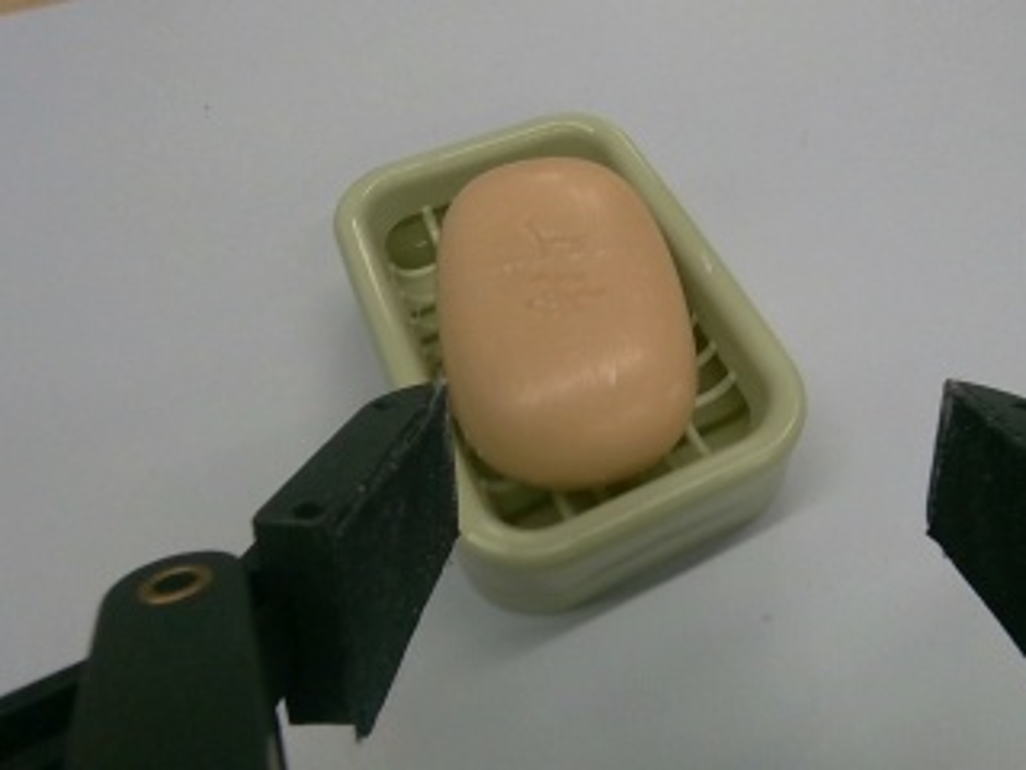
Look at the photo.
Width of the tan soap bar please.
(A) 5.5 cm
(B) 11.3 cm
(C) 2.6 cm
A
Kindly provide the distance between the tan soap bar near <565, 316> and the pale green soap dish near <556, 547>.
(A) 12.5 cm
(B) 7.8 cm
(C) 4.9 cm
C
